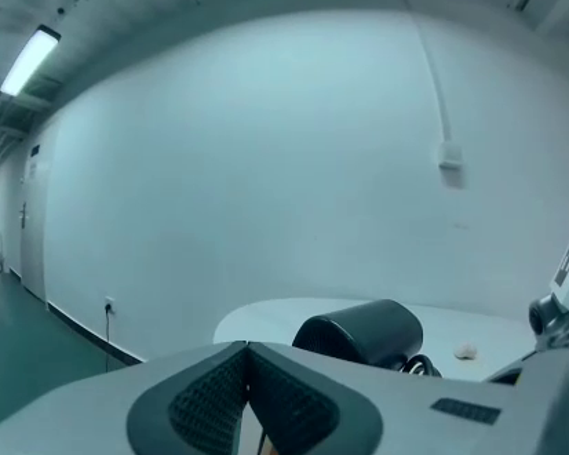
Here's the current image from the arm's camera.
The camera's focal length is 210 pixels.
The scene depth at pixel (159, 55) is 1059 millimetres.
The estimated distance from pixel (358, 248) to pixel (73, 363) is 1892 millimetres.
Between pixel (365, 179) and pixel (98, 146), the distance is 1756 millimetres.
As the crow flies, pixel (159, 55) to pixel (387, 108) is 1466 millimetres.
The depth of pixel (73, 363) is 803 millimetres.
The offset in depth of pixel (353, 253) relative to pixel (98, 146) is -331 millimetres.
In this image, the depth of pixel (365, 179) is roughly 807 millimetres.
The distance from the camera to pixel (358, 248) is 797 millimetres.
